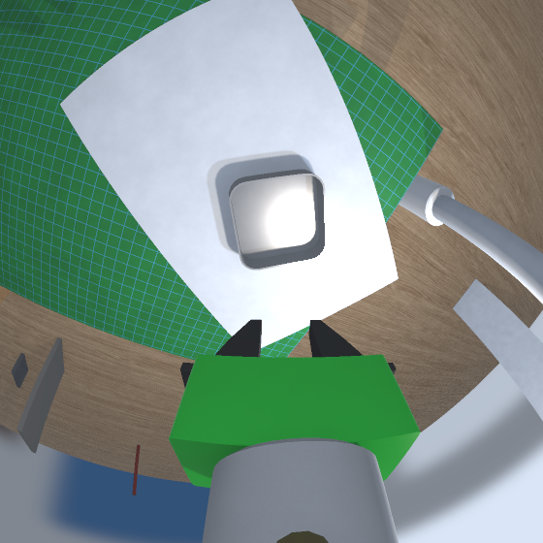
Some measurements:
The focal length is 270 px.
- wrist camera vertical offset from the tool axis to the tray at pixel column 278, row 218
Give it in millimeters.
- 6 mm up
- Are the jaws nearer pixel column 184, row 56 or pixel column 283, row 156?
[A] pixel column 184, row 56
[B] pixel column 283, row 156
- [B] pixel column 283, row 156
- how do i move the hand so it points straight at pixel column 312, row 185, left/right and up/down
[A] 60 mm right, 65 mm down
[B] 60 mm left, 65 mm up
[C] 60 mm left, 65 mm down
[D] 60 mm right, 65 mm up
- [D] 60 mm right, 65 mm up
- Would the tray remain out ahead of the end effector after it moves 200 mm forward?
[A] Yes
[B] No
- [A] Yes
